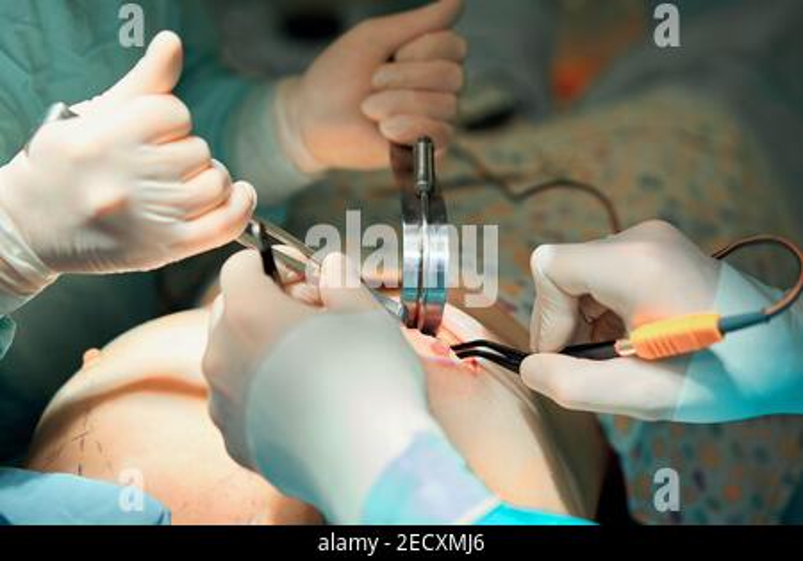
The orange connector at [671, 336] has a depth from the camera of 0.79 m.
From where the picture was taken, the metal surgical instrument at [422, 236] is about 0.88 m away.
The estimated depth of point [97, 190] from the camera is 0.81 m.
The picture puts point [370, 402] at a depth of 0.74 m.
